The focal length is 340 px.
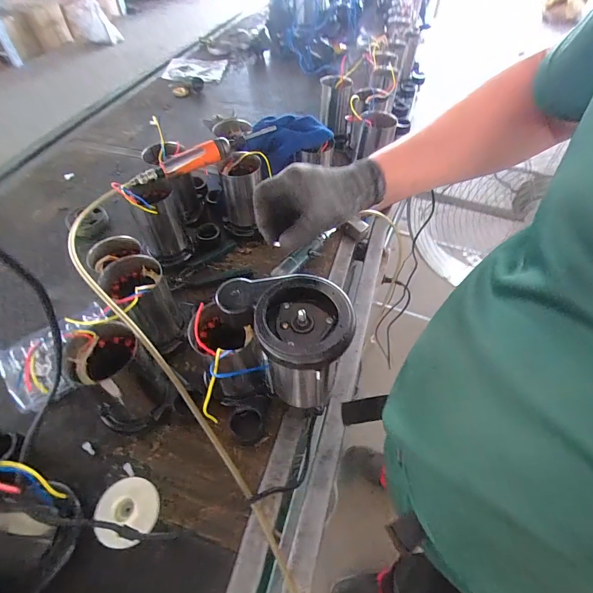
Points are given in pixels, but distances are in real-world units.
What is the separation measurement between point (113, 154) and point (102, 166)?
56 millimetres

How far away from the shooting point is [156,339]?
1.956 feet

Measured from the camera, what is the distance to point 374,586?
3.279 ft

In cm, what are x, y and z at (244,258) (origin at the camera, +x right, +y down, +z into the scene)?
(-11.8, -8.7, 78.2)

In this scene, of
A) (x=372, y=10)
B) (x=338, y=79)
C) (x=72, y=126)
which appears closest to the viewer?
(x=338, y=79)

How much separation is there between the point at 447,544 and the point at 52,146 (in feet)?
4.48

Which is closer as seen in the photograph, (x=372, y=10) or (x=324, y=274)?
(x=324, y=274)

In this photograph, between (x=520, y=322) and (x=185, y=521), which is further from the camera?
(x=185, y=521)

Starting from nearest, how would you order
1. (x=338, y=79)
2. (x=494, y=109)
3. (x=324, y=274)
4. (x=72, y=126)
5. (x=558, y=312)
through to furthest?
(x=558, y=312) → (x=494, y=109) → (x=324, y=274) → (x=338, y=79) → (x=72, y=126)

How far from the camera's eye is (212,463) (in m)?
0.52

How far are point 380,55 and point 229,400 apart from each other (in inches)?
44.62

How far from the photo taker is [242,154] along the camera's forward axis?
71.7 cm

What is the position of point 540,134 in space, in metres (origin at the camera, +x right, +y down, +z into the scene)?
(0.281, -0.186, 0.394)

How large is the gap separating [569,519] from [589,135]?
0.23m

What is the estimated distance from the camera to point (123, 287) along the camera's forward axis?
0.54 meters

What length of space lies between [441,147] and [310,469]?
18.65 inches

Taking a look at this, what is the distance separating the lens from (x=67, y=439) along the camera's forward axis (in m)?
0.54

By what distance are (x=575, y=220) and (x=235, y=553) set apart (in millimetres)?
519

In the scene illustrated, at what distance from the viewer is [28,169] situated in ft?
3.22

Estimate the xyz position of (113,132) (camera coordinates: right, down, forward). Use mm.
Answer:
(-608, -544, 1133)

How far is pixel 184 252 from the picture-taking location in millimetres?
749

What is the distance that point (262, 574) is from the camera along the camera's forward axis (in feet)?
1.42

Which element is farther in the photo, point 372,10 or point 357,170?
point 372,10
